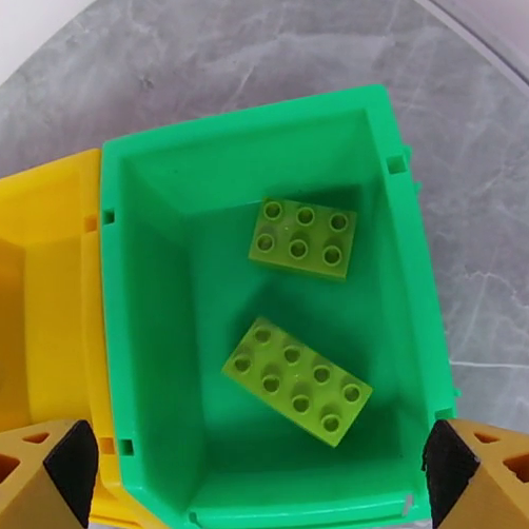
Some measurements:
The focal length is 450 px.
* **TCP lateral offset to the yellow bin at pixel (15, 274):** 16 cm to the left.
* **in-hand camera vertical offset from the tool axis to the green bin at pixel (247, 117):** 4 cm up.
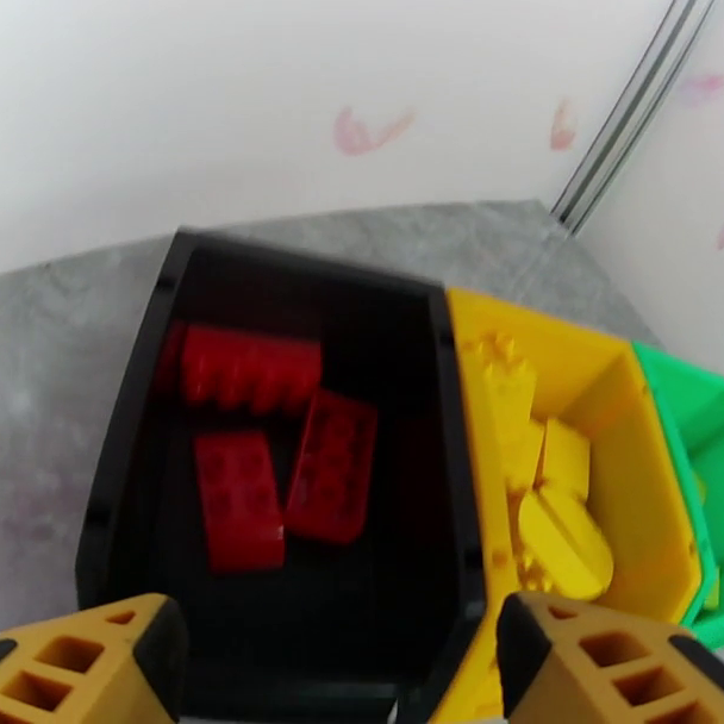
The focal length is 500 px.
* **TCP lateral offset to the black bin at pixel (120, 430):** 7 cm to the left.
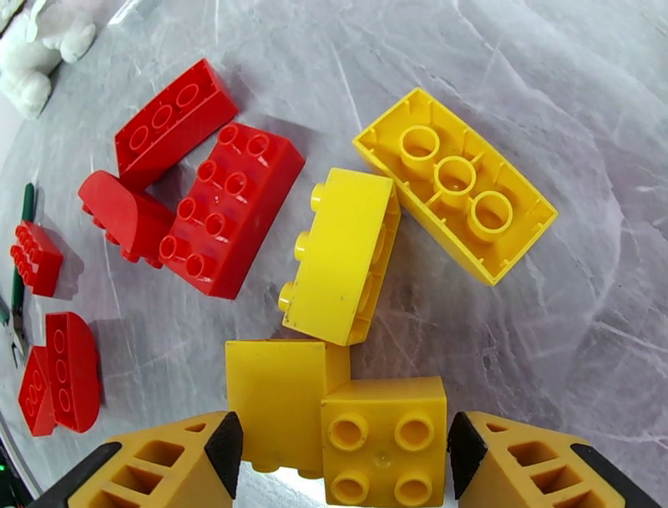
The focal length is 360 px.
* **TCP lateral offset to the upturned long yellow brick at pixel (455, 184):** 3 cm to the right.
